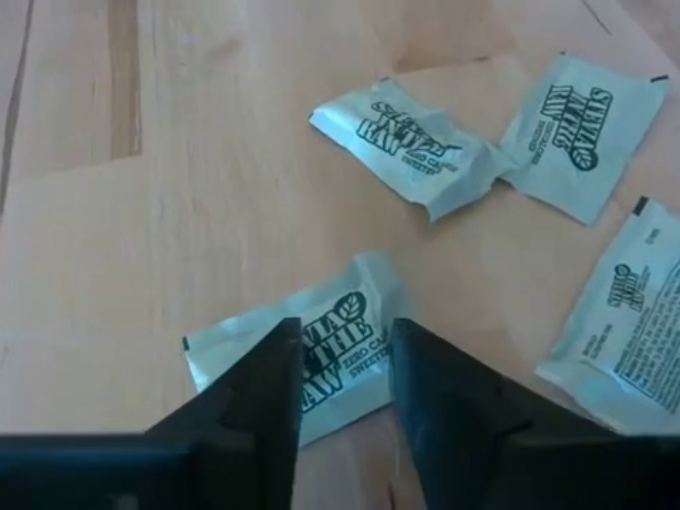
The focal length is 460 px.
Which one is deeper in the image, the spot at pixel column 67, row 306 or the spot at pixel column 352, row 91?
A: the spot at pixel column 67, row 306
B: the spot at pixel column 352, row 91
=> B
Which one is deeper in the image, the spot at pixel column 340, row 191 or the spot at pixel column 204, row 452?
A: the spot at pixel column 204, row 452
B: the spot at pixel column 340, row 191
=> B
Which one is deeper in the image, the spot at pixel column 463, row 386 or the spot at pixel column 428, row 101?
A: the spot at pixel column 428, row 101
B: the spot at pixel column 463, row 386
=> A
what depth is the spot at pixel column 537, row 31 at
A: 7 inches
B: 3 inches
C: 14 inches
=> A
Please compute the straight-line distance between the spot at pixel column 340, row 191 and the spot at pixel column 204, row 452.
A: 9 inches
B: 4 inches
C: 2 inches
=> B
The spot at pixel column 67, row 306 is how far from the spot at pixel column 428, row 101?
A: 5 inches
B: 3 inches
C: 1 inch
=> A
